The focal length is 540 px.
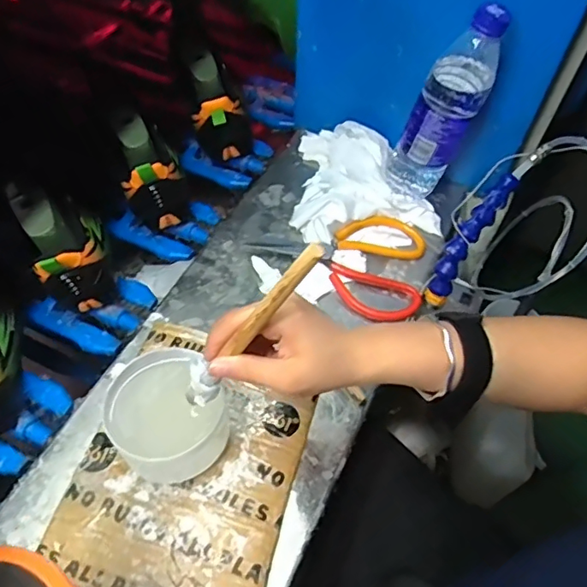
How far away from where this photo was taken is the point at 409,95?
61.9 centimetres

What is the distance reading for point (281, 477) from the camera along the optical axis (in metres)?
0.46

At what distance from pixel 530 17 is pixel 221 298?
0.41 meters

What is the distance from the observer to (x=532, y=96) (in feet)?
1.87

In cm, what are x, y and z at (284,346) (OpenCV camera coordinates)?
(-0.6, 3.6, 35.8)

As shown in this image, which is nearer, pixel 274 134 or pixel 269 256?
pixel 269 256

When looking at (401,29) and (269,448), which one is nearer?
(269,448)

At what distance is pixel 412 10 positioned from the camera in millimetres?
552

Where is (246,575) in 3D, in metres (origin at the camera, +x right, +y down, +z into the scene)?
(-0.036, 0.216, 0.412)

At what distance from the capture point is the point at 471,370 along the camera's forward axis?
38.0 cm

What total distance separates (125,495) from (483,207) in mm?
426

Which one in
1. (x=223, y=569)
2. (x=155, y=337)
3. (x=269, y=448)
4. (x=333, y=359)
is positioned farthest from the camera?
(x=155, y=337)

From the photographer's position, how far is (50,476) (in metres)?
0.46

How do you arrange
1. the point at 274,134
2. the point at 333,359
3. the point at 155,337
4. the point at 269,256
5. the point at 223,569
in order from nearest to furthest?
the point at 333,359
the point at 223,569
the point at 155,337
the point at 269,256
the point at 274,134

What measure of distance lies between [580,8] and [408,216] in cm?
26.0

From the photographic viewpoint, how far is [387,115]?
654 mm

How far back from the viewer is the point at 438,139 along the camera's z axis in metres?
0.58

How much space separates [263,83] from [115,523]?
69.1 cm

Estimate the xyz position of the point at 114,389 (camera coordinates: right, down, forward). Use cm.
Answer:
(-14.1, 7.6, 42.3)

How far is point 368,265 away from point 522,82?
247 millimetres

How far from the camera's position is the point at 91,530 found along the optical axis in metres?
0.43

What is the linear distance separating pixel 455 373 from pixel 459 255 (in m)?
0.20

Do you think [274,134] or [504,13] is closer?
[504,13]
